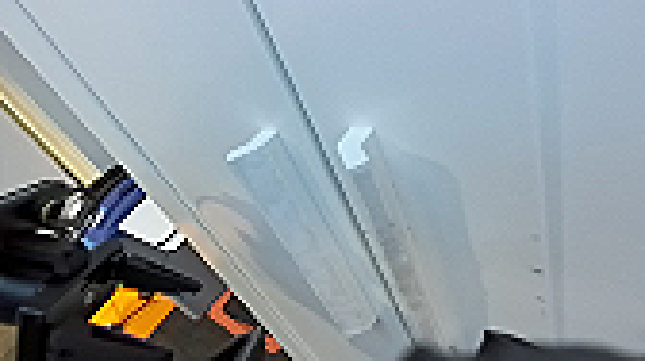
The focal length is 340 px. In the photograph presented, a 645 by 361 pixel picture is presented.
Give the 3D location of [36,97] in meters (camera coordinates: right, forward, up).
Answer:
(-1.187, 1.425, 0.366)

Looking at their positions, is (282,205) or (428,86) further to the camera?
(282,205)

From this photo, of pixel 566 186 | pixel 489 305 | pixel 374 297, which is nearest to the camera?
pixel 566 186

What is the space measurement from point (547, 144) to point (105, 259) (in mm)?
315

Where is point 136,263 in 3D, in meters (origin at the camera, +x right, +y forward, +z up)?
(-0.159, 0.300, -0.072)

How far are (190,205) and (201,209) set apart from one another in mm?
27

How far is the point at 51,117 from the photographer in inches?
57.87

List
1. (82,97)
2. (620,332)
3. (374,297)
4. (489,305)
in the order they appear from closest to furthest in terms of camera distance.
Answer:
(620,332) → (489,305) → (374,297) → (82,97)

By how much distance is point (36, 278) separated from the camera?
9.50 inches

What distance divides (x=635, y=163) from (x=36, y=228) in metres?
0.361

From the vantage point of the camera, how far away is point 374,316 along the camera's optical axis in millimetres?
291

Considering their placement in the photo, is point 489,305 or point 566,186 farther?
point 489,305

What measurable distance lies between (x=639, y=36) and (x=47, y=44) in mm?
432

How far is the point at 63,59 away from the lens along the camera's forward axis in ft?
1.084

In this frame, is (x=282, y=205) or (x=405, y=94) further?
(x=282, y=205)

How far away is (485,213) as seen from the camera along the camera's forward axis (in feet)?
0.503

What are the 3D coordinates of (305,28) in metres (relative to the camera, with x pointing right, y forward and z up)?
(-0.004, 0.144, 0.067)

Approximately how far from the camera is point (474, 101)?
4.81 inches

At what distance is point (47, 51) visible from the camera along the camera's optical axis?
0.340 meters

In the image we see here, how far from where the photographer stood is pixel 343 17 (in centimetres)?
13.0

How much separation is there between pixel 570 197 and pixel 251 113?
0.166m

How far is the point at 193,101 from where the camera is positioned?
0.787 feet

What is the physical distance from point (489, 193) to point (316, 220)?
116 millimetres
